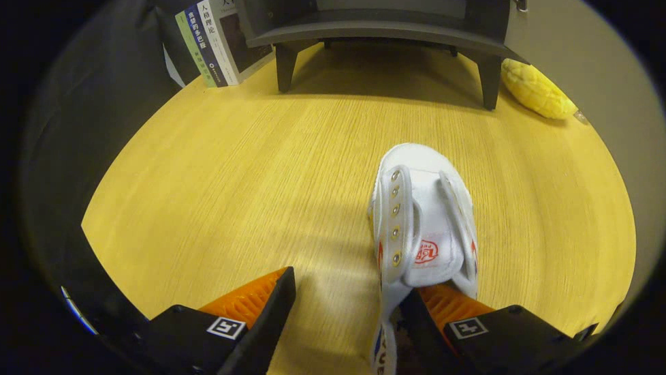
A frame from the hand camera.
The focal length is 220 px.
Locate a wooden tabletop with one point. (235, 176)
